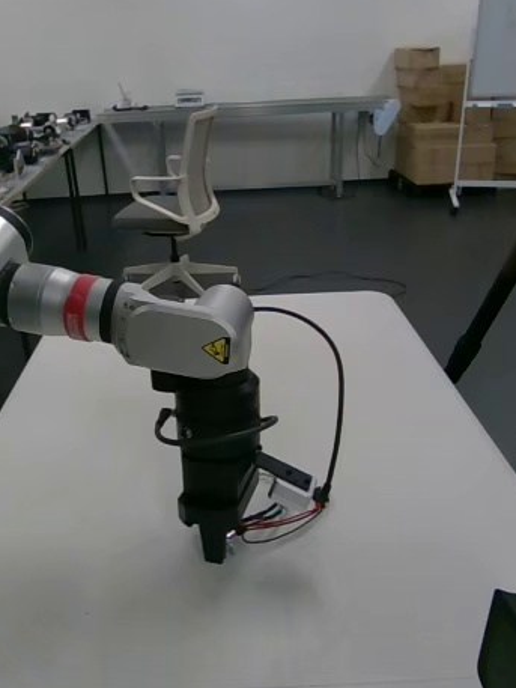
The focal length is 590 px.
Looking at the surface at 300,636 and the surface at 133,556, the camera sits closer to the surface at 300,636.
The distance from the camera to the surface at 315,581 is 0.63 m.
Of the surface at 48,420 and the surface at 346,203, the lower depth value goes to the surface at 48,420.
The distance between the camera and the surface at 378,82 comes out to 5.01 m.
